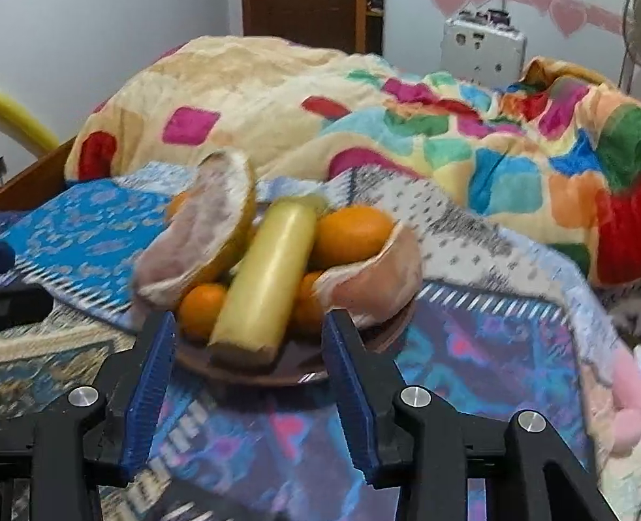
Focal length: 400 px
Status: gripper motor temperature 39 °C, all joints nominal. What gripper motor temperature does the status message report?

39 °C

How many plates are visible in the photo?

One plate is visible.

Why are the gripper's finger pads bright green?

The gripper's finger pads are not green; they are blue.

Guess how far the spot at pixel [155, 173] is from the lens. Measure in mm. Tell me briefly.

I'd say 514 millimeters.

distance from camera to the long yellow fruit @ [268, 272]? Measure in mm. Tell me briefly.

It's about 217 millimeters away.

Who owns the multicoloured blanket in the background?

The photo does not show who owns the blanket.

